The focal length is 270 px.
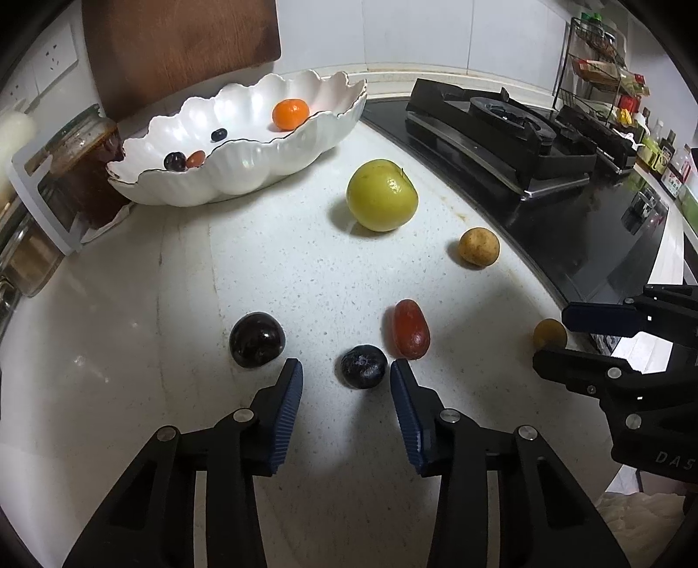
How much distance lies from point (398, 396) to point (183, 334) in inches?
5.27

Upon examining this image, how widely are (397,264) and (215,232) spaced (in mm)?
144

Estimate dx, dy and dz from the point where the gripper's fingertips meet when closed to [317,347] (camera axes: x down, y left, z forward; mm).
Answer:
(-8, 15, 11)

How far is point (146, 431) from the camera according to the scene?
4.44 inches

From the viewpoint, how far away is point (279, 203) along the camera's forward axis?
0.681 ft

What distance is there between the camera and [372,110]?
316 millimetres

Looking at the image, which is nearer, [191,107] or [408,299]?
[408,299]

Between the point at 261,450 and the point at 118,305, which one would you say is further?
the point at 118,305

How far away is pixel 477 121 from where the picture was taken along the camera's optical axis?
203mm

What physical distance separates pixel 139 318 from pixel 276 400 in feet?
0.483

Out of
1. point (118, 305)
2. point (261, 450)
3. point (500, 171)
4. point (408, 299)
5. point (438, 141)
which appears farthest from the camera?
point (438, 141)

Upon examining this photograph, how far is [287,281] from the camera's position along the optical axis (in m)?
0.165

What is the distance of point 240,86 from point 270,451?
0.433 m

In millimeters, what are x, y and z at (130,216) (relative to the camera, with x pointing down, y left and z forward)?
(-93, 249, 226)

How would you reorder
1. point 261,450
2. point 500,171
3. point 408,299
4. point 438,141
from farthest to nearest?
point 438,141 → point 500,171 → point 408,299 → point 261,450

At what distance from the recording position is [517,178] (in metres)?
0.200

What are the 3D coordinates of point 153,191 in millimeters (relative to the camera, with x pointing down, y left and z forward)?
(-77, 141, 148)

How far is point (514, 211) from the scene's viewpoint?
0.625 feet

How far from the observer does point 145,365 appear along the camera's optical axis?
13.6 cm

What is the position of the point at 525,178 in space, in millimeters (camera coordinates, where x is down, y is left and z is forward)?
(-107, -164, 187)

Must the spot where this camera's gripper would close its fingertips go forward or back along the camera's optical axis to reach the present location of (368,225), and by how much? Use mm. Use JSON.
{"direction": "forward", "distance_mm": 37}

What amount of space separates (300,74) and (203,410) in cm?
39.6

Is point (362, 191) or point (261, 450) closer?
point (261, 450)

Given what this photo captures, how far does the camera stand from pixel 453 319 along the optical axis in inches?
5.77

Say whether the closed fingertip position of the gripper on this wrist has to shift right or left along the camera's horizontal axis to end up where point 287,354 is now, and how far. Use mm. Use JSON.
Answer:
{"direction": "left", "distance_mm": 31}

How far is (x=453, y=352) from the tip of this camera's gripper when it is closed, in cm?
5.9

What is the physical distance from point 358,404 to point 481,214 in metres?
0.174
